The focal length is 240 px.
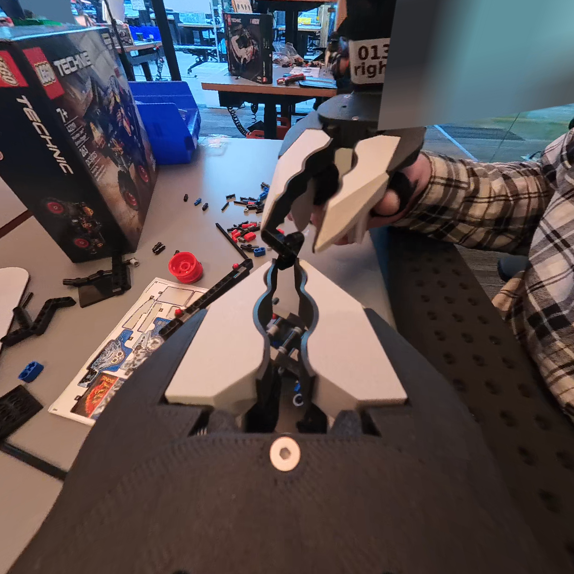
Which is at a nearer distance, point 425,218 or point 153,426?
point 153,426

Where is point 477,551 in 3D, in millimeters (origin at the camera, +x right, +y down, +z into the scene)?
(30, 42, 38)

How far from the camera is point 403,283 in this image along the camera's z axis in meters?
0.256

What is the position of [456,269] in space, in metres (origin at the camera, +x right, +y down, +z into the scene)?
(0.189, -0.019, 0.269)

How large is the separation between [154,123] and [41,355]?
40.9 centimetres

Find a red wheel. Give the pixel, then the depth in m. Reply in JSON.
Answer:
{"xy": [185, 267], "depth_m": 0.271}

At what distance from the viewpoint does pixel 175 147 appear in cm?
46.2

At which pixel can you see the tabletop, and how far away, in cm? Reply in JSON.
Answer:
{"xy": [198, 174], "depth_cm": 46.4}

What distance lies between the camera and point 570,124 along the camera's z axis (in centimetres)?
55.3

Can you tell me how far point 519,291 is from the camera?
10.32 inches

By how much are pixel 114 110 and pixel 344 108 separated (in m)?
0.303

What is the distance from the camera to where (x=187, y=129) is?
0.443m

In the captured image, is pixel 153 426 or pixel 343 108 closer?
pixel 153 426

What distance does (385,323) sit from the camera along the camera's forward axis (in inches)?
3.43

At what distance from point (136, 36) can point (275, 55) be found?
1.998 metres

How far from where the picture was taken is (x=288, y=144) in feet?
0.575

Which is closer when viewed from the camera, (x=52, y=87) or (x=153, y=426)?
(x=153, y=426)

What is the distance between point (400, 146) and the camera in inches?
6.00

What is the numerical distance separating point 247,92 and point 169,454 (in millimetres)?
1819
